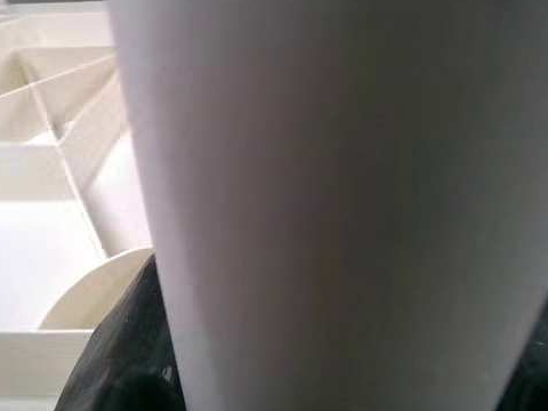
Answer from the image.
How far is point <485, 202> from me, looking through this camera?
0.051 m.
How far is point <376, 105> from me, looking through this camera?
0.045 m.
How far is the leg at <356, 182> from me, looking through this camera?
0.049 m.
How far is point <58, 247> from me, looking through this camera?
0.195 m.
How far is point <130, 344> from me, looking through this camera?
0.061 m.
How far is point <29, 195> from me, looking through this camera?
0.227 m.
